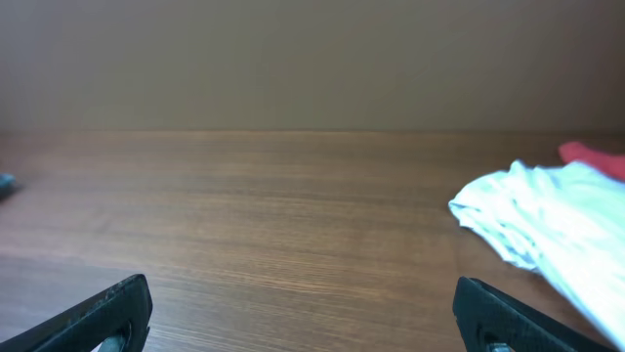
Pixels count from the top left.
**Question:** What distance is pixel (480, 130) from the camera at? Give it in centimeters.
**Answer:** ~57.6 cm

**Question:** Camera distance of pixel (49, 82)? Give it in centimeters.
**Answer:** ~69.0 cm

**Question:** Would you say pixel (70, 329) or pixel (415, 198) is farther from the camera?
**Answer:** pixel (415, 198)

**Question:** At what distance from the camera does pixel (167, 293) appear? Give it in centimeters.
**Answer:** ~31.6 cm

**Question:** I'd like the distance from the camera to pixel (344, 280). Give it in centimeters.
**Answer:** ~31.5 cm

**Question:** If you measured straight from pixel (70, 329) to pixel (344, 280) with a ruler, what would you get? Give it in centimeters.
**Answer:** ~27.5 cm

